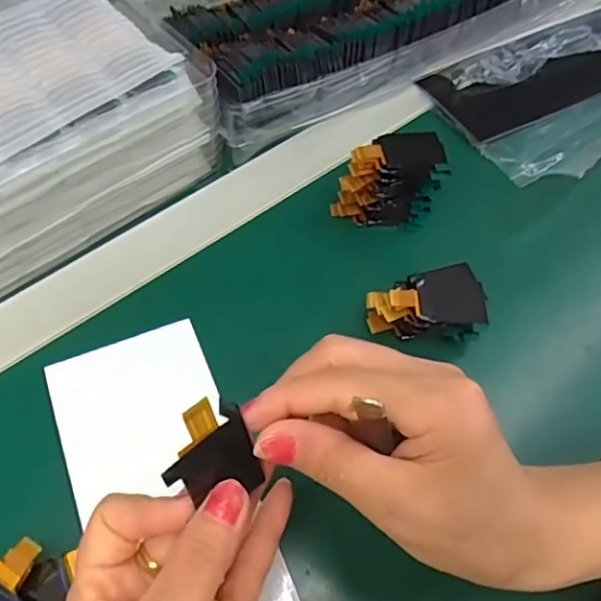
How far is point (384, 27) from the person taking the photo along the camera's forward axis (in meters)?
0.412

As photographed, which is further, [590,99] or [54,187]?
[590,99]

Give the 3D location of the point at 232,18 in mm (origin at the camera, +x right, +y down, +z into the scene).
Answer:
(-48, -201, 412)

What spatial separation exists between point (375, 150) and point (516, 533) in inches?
8.69

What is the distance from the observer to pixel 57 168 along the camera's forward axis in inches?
12.48

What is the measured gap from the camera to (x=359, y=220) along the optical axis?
381 millimetres

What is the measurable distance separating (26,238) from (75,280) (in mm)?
38

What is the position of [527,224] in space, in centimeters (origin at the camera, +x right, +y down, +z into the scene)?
(16.8, -5.7, 43.5)

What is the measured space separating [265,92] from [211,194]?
7.5cm

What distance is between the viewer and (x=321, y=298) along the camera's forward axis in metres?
0.385

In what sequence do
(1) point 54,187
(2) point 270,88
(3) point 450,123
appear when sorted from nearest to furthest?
1. (1) point 54,187
2. (2) point 270,88
3. (3) point 450,123

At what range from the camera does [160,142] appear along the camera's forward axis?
360 mm

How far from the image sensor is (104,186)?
1.134 feet

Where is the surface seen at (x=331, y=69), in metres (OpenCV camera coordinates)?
(0.022, -0.161, 0.405)

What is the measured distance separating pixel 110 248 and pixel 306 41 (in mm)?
192

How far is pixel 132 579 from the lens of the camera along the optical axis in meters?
0.206

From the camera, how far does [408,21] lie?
42.2cm

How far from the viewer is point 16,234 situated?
0.320 metres

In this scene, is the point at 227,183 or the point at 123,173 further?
the point at 227,183

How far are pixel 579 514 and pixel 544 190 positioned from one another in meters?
0.247

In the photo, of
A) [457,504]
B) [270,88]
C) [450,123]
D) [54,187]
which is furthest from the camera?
[450,123]

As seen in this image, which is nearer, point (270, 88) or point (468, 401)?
point (468, 401)

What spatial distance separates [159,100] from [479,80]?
252 millimetres
